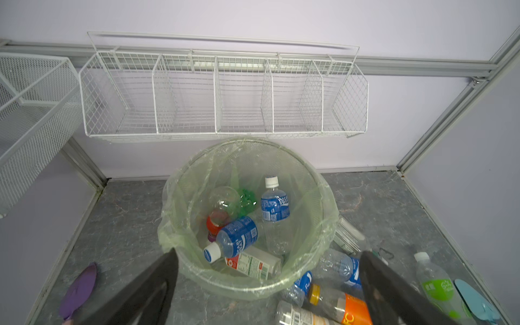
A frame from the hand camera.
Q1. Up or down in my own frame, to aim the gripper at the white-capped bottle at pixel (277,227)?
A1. down

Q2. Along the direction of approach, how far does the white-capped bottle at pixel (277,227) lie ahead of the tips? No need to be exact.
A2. 0.24 meters

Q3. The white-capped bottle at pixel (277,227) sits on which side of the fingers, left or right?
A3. right

